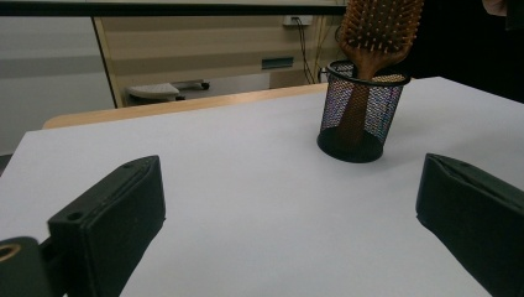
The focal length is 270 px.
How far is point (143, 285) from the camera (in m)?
0.178
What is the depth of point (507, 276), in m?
0.064
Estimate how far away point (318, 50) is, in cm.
166.6
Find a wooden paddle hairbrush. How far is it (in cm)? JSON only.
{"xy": [378, 26], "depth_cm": 30.1}
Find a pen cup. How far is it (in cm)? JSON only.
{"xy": [361, 100], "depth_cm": 27.6}
